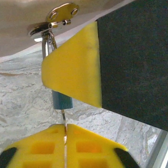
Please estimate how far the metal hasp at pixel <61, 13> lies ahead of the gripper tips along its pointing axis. 1.4 cm forward.
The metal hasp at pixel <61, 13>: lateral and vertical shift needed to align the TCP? Correction is 0.2 cm to the left and 6.8 cm up.
